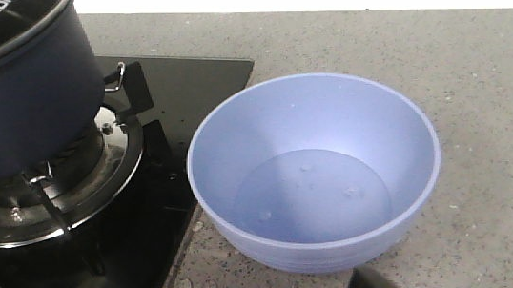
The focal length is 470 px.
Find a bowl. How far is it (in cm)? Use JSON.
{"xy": [313, 169], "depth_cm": 34.7}
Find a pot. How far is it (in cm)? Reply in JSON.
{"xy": [13, 83], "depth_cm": 27.2}
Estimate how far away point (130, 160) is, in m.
0.39
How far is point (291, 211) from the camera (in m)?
0.33
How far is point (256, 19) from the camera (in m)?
0.53
